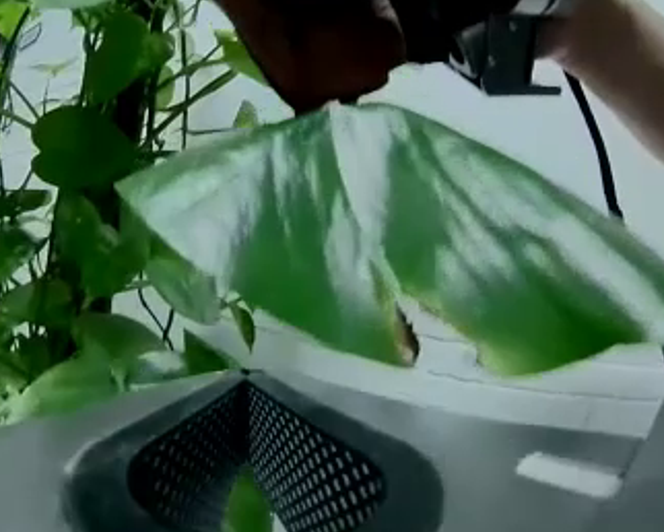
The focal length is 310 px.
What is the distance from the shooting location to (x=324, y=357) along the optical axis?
1.971 ft

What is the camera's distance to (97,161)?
0.781ft

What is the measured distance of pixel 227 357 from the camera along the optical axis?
364mm

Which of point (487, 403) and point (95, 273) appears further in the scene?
point (487, 403)

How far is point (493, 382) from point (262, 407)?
22.02 inches

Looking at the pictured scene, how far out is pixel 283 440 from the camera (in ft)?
0.294

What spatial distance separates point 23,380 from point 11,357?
0.034 m

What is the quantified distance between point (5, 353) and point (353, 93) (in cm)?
39.6

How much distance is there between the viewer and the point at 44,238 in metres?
0.229

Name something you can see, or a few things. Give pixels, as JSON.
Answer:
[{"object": "broad leaf", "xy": [413, 236]}]

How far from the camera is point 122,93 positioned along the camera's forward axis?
0.281 m

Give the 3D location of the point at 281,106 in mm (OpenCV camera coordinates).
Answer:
(-91, -323, 573)

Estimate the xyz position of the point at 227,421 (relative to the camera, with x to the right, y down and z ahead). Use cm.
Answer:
(-3.2, 5.3, 9.5)

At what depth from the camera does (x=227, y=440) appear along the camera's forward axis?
97 mm

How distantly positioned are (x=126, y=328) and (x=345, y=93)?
0.258 metres

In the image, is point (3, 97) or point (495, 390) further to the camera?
point (495, 390)

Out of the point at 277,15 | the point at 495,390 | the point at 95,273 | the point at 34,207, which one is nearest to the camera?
the point at 277,15

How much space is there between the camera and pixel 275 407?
93mm
